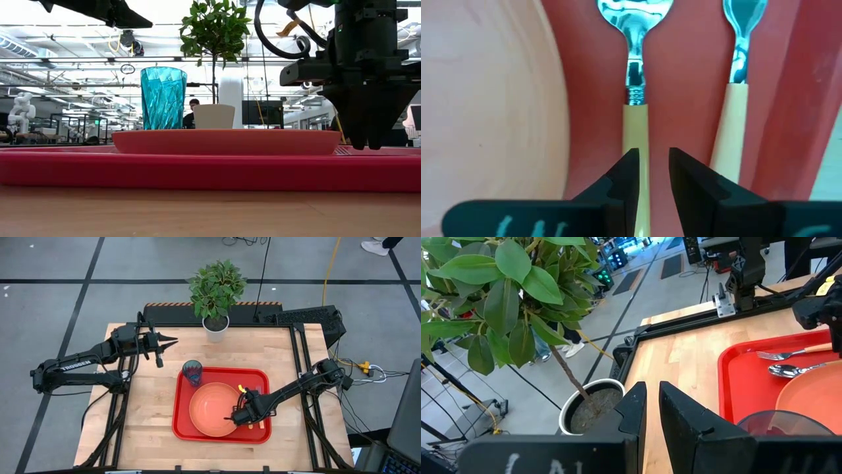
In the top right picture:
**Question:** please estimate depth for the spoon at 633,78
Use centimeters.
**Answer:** approx. 11.2 centimeters

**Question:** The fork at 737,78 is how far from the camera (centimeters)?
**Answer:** approx. 11.7 centimeters

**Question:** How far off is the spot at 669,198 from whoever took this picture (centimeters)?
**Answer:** approx. 13.8 centimeters

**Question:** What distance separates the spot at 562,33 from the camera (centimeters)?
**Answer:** approx. 11.4 centimeters

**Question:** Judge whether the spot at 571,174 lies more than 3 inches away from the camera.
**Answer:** yep

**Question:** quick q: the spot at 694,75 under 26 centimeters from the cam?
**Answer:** yep

